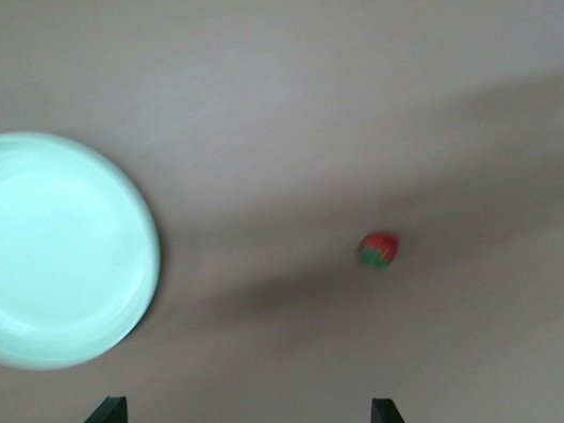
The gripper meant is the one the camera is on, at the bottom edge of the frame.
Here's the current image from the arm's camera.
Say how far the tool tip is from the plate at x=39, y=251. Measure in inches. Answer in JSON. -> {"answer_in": 11.3}
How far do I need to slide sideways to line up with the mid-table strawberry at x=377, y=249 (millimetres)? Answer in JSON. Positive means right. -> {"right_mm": 100}
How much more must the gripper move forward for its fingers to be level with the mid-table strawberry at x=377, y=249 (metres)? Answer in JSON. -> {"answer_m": 0.210}
